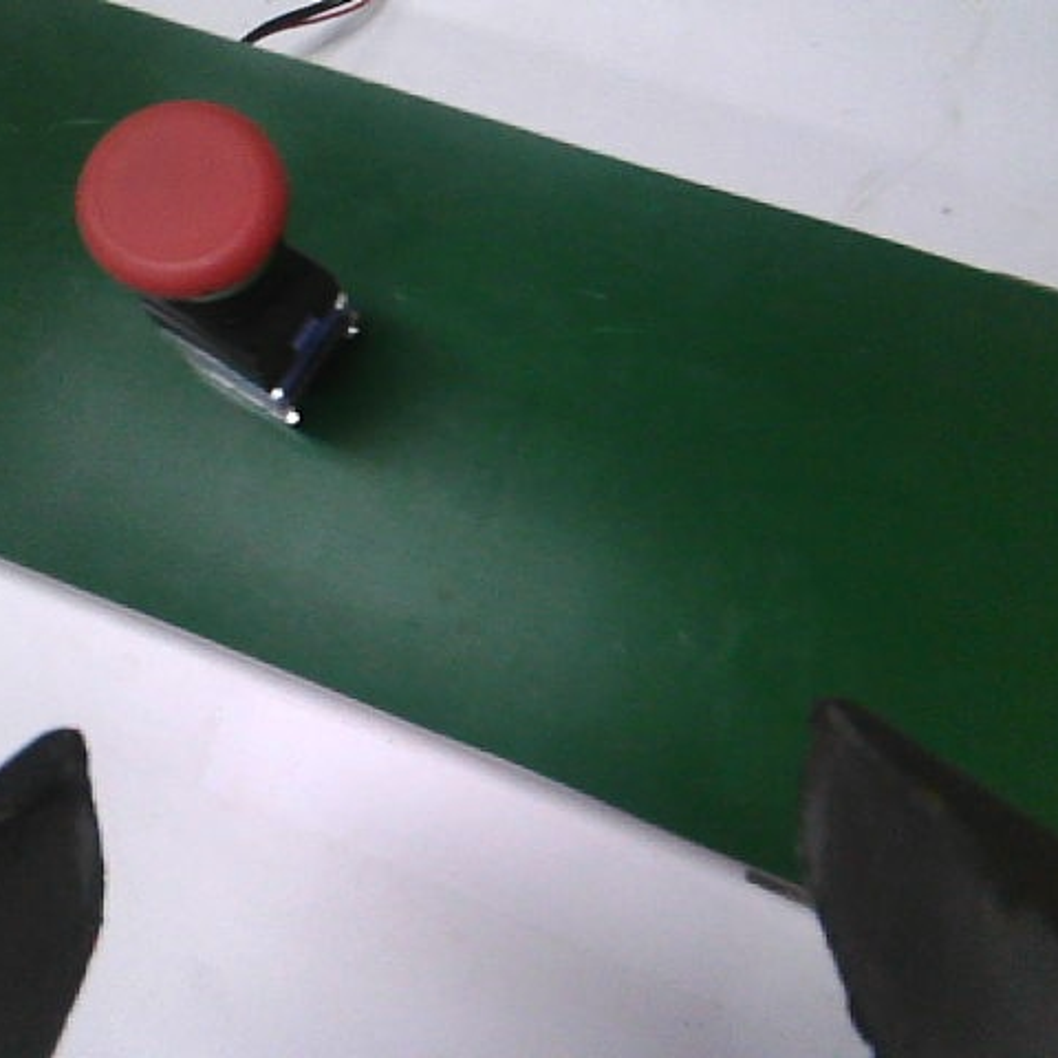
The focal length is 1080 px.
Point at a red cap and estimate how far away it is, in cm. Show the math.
Location: (184, 186)
Edges: (76, 199), (287, 199)
Size in pixels = 287 - 76 = 211 px
Actual size: about 3.7 cm
Depth = focal length * actual size / size in pixels = 1080 * 3.7 / 211 = 18.9 cm
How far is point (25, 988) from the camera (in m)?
0.095
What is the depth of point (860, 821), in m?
0.100
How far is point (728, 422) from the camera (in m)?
0.254
